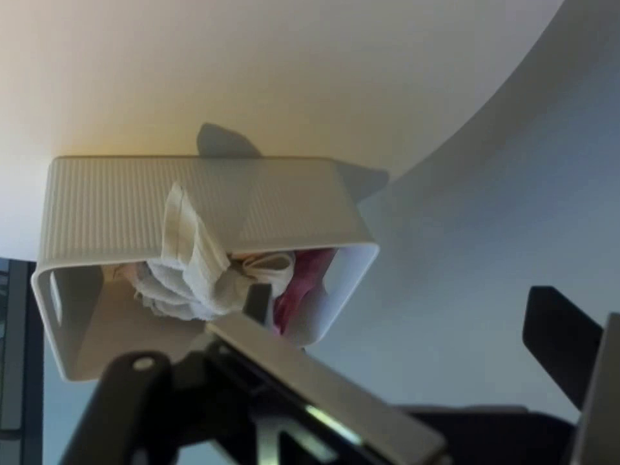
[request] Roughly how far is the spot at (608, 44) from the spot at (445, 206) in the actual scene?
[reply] around 340 millimeters
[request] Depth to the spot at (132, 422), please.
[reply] around 86 millimeters
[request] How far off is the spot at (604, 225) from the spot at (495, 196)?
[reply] around 178 millimeters
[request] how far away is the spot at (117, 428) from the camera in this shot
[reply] around 84 millimeters
